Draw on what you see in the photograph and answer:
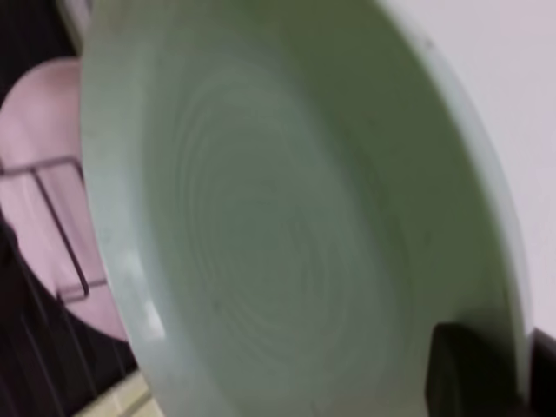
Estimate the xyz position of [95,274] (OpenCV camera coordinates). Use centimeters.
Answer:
(-12.2, 3.6, 37.3)

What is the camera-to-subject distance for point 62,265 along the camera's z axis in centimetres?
37.5

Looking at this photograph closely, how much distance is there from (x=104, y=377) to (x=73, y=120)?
21.5cm

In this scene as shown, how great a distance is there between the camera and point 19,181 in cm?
35.1

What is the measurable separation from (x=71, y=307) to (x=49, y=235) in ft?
0.20

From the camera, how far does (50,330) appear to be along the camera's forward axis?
1.286 ft

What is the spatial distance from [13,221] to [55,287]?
0.06 m

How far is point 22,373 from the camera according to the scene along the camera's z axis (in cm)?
37.2

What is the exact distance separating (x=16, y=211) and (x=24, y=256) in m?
0.04

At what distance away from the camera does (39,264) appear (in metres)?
0.38

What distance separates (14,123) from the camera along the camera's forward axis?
1.104ft

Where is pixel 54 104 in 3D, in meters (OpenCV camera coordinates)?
(-0.132, -0.074, 0.329)

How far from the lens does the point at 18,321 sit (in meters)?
0.37

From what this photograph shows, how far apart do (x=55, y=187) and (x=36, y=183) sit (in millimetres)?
13

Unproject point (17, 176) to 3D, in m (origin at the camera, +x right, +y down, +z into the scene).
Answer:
(-0.164, -0.031, 0.349)

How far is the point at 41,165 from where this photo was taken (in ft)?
1.13

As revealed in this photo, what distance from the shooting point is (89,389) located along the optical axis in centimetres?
41.9
